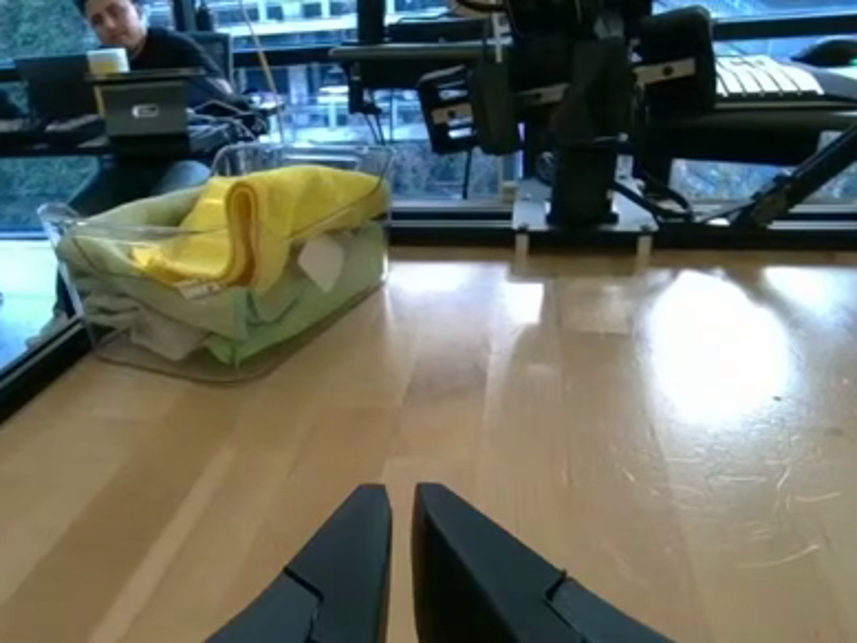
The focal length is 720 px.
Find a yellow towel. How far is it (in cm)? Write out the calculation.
Pixel: (261, 210)
Edge pixels: (230, 178), (286, 262)
Size in the image = sqrt((286 - 230)**2 + (262 - 178)**2) = 101 px
Physical size ~ 6.6 cm
Depth = focal length * physical size / size in the image = 720 * 6.6 / 101 = 47.0 cm
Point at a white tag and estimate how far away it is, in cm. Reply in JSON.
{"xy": [320, 258], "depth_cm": 51.7}
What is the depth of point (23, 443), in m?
0.41
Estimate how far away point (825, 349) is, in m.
0.46
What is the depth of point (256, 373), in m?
0.48
